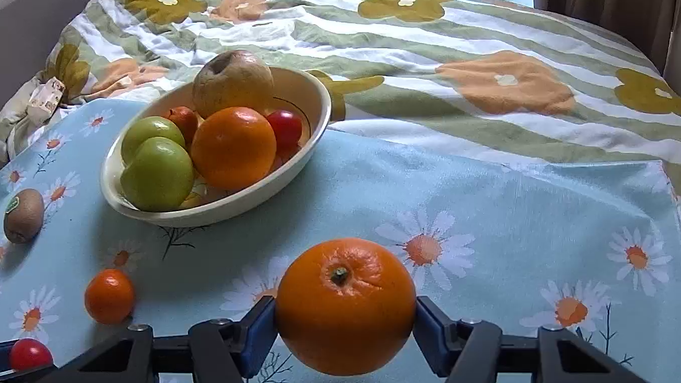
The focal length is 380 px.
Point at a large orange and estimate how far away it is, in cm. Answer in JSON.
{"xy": [347, 296], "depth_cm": 11.6}
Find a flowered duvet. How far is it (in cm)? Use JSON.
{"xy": [494, 81], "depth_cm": 65.3}
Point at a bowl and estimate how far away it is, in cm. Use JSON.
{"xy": [302, 94], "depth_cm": 31.1}
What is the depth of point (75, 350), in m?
0.194
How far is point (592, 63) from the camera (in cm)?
70.2
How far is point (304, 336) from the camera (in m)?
0.117
